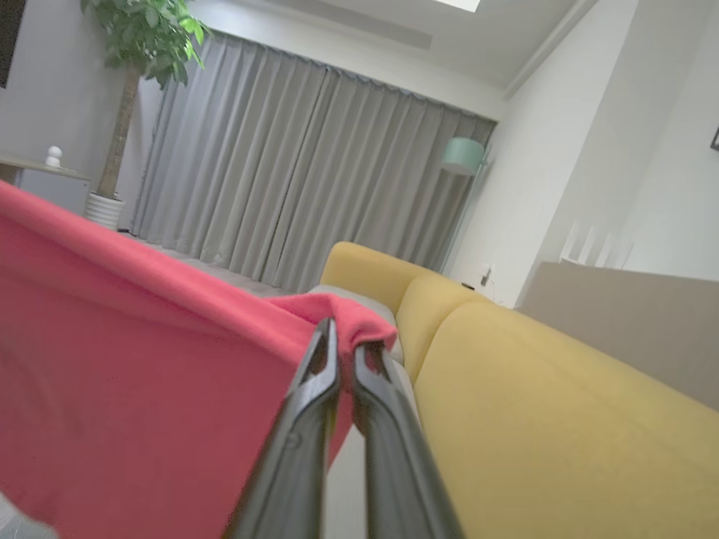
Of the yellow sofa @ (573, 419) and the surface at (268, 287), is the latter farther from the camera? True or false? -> True
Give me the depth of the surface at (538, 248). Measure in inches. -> Around 61.0 in
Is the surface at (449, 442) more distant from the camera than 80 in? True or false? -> False
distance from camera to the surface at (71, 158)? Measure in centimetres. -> Around 265.7 cm
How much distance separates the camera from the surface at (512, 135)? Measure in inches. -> Around 107.1 in
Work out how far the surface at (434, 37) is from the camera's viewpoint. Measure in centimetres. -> Around 304.3 cm
